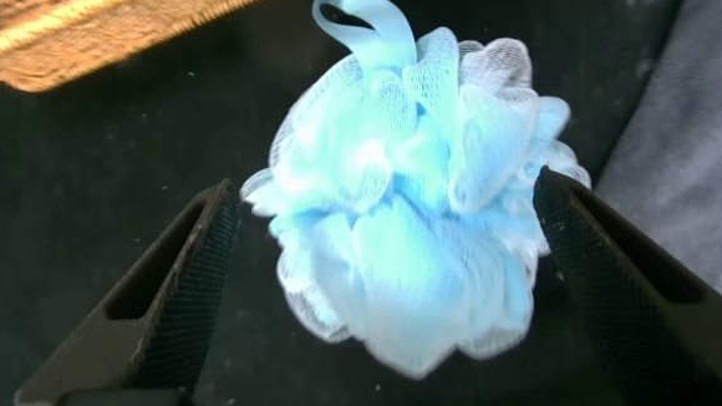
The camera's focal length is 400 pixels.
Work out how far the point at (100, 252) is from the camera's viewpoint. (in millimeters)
~253 mm

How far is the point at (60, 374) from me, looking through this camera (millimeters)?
~62 mm

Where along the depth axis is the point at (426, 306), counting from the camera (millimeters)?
~156 mm

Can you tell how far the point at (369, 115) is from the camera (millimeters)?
~145 mm

